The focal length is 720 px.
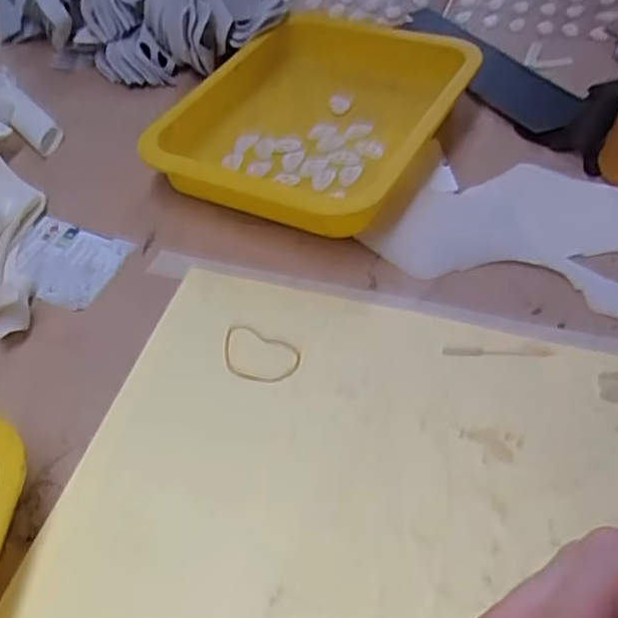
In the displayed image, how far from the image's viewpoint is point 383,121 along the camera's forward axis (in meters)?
0.608

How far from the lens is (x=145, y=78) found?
2.144ft

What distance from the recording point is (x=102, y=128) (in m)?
0.621

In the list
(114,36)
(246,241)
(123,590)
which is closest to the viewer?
(123,590)

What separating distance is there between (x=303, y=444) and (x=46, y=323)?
19.4 cm

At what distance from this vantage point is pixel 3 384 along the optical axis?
1.388 feet

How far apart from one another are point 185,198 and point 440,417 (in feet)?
0.857

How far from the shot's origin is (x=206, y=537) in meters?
0.365

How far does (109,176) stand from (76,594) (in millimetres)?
348

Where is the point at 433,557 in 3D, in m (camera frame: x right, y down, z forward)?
(0.064, 0.127, 0.364)

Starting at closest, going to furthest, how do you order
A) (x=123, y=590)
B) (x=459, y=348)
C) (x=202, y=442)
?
1. (x=123, y=590)
2. (x=202, y=442)
3. (x=459, y=348)

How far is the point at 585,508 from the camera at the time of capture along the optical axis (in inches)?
15.00

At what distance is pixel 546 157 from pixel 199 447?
366mm

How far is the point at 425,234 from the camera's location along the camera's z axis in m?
0.513

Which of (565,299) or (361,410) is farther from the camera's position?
(565,299)

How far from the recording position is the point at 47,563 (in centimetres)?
35.3

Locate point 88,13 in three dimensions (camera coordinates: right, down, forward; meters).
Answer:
(-0.196, -0.260, 0.640)

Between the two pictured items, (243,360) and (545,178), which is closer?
(243,360)

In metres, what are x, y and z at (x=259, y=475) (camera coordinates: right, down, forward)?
(-0.028, 0.093, 0.395)

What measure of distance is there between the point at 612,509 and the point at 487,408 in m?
0.084

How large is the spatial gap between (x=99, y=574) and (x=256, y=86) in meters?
0.422

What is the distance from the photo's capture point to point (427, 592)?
0.353 meters
